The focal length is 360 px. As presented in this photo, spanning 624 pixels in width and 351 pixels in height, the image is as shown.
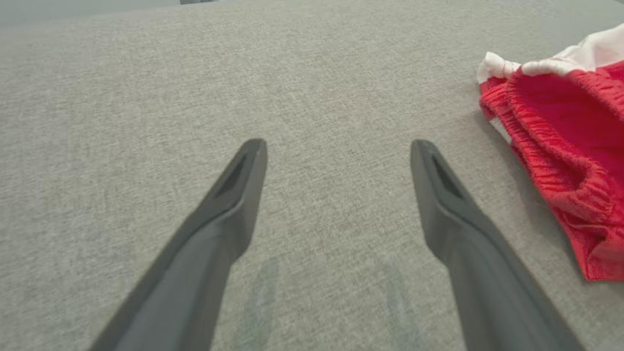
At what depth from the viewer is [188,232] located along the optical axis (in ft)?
0.248

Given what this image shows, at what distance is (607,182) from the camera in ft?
0.494

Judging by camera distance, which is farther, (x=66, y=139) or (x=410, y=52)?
(x=410, y=52)

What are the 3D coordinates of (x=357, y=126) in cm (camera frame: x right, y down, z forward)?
(2.5, -2.7, 19.5)

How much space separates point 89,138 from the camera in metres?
0.178

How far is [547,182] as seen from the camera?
6.41 inches

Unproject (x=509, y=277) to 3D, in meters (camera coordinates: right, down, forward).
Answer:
(0.037, 0.019, 0.067)

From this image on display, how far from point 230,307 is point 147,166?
78 millimetres

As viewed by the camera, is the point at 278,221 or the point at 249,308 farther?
the point at 278,221

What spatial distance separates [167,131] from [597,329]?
0.677ft

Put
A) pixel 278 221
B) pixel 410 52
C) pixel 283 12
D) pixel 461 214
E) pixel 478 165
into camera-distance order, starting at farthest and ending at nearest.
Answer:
pixel 283 12 → pixel 410 52 → pixel 478 165 → pixel 278 221 → pixel 461 214

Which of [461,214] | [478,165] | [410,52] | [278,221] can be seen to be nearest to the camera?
[461,214]

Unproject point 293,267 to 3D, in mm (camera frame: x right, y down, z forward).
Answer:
(-7, 35, 142)

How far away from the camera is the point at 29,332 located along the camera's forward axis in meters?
0.122

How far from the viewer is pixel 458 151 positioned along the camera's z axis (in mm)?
187

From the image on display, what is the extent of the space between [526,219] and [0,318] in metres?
0.208

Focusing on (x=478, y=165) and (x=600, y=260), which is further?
(x=478, y=165)

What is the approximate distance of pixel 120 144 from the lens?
177 mm

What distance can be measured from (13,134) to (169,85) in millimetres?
79

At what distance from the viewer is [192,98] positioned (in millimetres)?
203

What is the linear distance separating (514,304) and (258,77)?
19.1 centimetres

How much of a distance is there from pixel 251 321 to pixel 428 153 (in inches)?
3.28

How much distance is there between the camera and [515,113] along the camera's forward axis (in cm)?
18.5
